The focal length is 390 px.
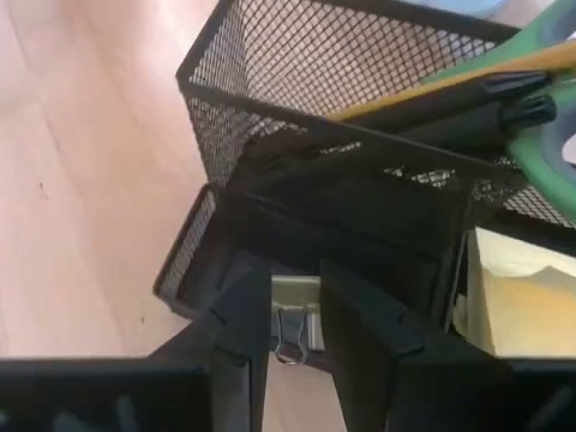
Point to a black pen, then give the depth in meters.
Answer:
(483, 112), 0.100 meters

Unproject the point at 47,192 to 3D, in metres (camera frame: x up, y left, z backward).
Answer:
(0.013, 0.131, -0.204)

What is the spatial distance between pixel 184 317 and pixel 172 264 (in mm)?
26

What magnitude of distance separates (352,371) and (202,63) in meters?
0.098

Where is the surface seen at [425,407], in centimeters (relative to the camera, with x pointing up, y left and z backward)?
(-2.5, -1.8, -5.2)

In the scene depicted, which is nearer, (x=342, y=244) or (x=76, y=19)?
(x=342, y=244)

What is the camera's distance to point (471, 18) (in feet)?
0.404

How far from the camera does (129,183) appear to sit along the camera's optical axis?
209 millimetres

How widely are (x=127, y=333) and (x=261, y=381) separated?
0.121 m

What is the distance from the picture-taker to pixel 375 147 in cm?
11.4

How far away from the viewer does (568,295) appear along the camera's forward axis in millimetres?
160

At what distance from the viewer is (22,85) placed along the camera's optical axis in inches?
9.28

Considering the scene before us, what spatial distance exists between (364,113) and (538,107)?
0.047 m

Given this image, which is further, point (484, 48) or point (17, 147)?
point (17, 147)

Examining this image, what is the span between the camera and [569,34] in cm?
11.2

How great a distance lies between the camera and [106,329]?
0.575 ft

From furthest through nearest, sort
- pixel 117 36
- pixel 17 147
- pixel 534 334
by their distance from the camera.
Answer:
pixel 117 36 → pixel 17 147 → pixel 534 334

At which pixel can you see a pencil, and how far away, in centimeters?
(504, 66), 10.2 centimeters

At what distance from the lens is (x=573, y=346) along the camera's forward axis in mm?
149
